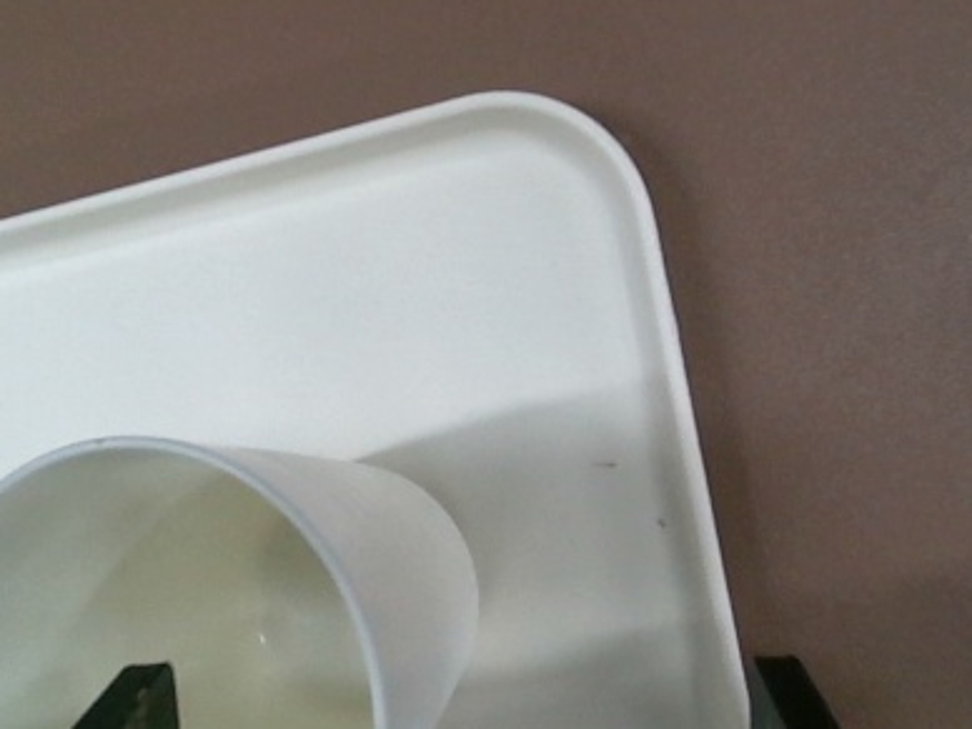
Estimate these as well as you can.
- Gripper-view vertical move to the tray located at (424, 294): Up
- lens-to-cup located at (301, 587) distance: 209 millimeters
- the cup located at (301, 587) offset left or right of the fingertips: 38 millimeters to the left
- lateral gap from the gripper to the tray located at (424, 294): 11 millimeters to the left
